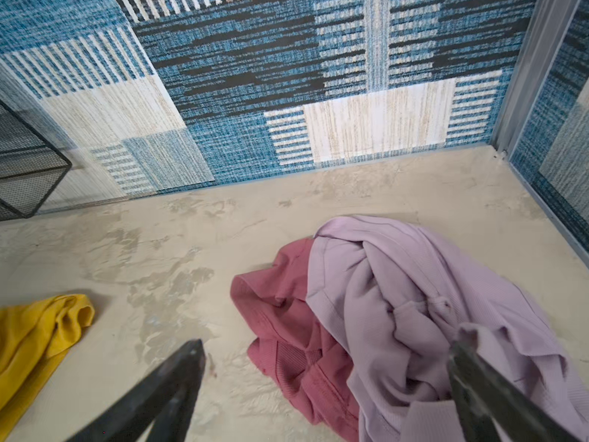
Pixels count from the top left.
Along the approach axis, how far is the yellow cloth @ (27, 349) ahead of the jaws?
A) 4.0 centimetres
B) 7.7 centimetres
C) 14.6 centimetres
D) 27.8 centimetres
C
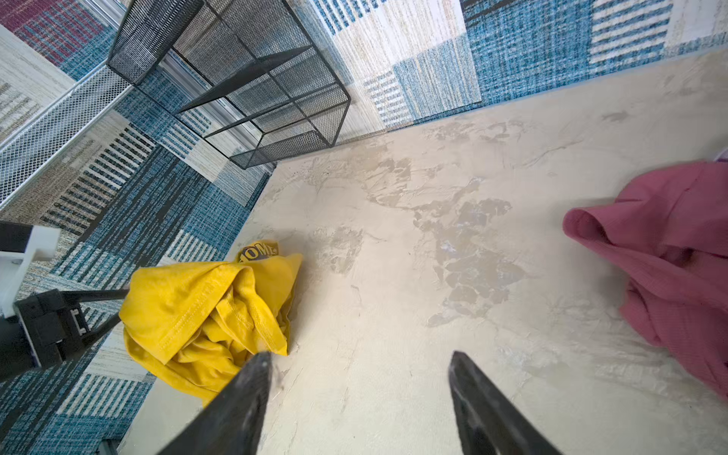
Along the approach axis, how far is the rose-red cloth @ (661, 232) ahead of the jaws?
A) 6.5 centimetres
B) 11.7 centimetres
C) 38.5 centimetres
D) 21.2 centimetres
B
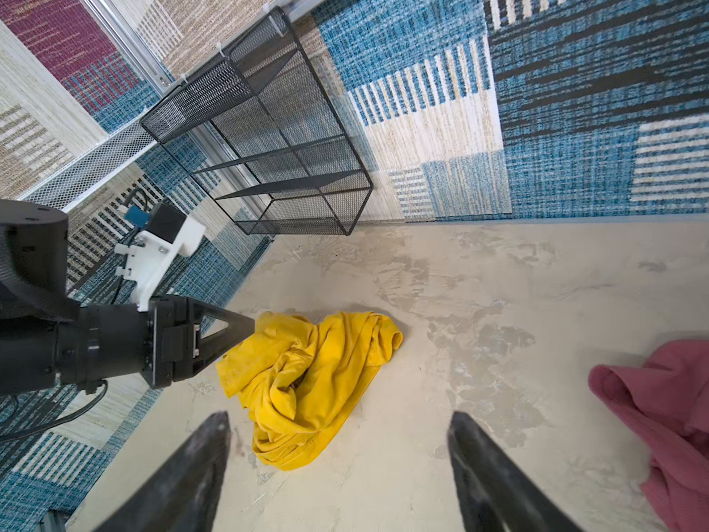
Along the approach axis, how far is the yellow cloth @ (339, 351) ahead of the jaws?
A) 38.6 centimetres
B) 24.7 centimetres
B
